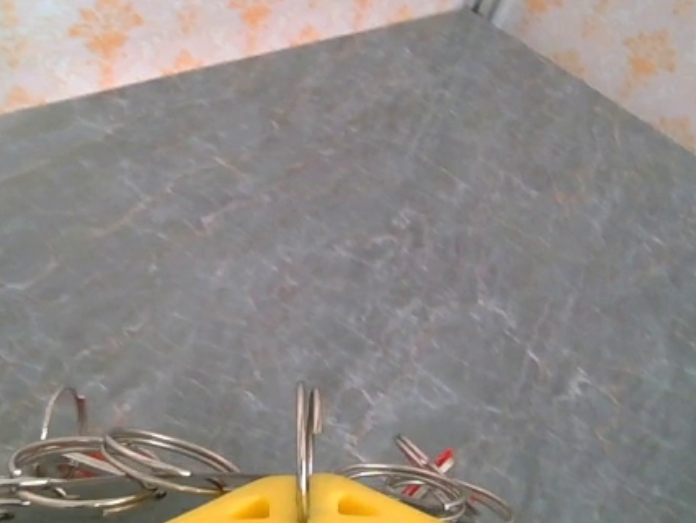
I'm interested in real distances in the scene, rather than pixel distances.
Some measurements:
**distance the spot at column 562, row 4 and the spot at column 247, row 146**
46.9 centimetres

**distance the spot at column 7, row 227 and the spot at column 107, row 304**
8.0 centimetres

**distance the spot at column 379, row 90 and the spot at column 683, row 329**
30.4 centimetres

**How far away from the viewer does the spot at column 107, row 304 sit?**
33.8 centimetres

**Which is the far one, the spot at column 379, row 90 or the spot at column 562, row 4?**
The spot at column 562, row 4

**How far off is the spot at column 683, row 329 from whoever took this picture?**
45.6 centimetres

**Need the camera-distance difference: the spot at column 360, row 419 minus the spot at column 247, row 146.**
-13.3 centimetres

